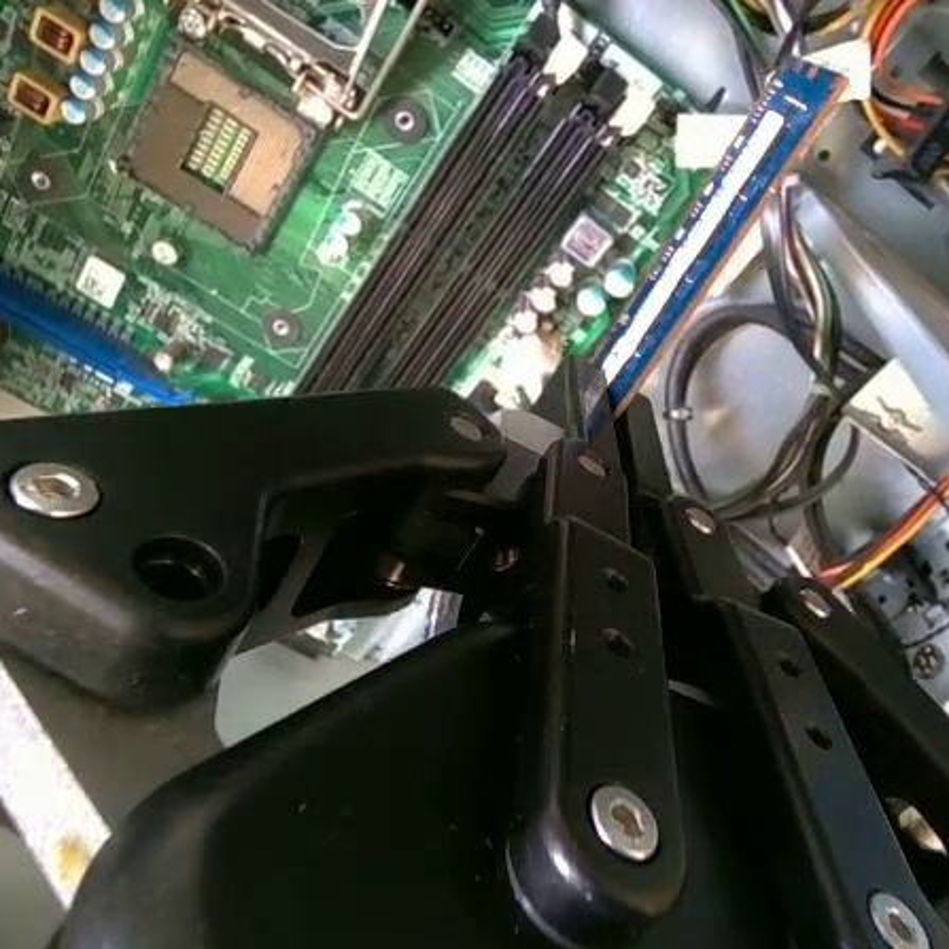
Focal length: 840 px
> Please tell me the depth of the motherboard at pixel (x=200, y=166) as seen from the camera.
23.4 cm.
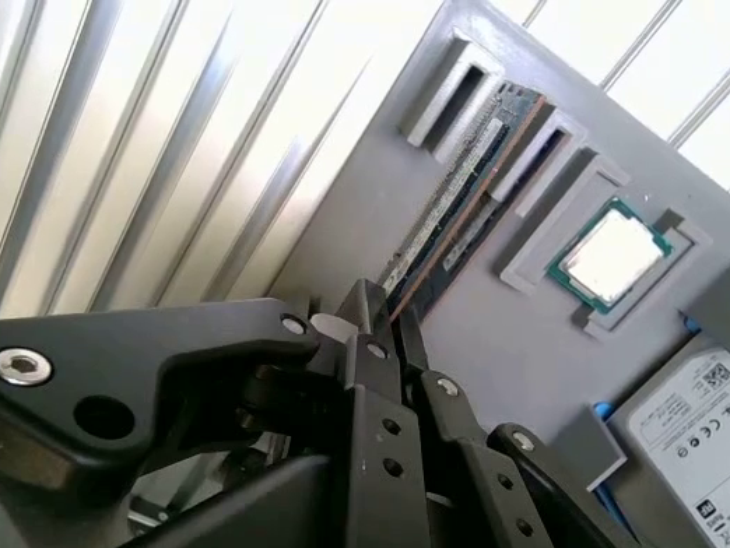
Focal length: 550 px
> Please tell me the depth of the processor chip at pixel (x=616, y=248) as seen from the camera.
21.5 cm.
